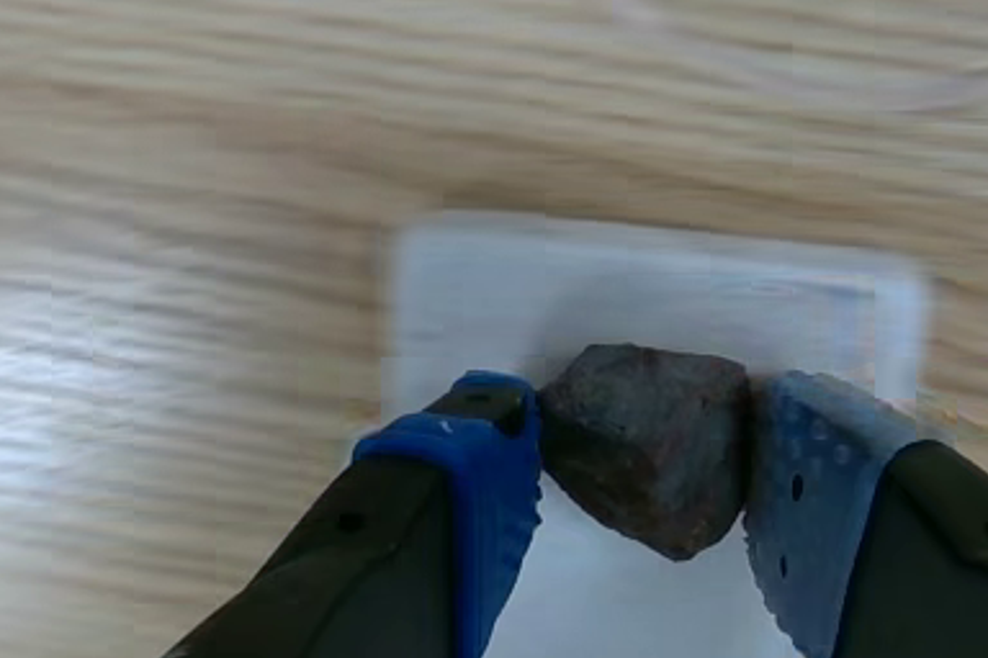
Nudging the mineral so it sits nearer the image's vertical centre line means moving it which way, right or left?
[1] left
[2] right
[1]
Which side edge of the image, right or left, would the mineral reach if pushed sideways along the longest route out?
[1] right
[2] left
[2]
